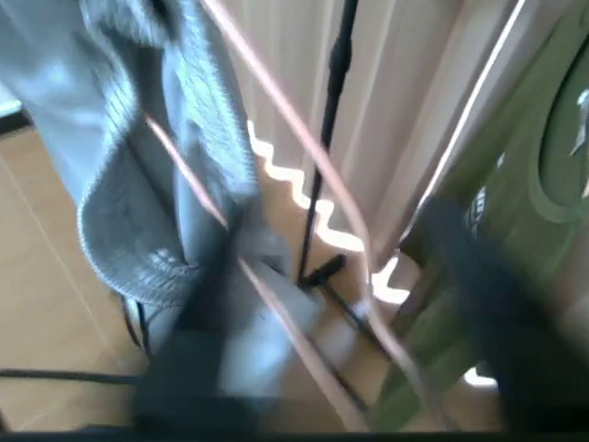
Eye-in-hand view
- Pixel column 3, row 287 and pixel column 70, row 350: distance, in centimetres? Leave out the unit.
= 31.0
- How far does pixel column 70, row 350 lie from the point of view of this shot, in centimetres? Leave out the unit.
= 112.6
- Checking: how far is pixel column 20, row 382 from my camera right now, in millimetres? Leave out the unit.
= 1079
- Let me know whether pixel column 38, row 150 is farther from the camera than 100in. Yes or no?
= no
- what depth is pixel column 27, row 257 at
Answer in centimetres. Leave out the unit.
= 127.9
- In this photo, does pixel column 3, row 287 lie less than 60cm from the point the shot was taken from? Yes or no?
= no
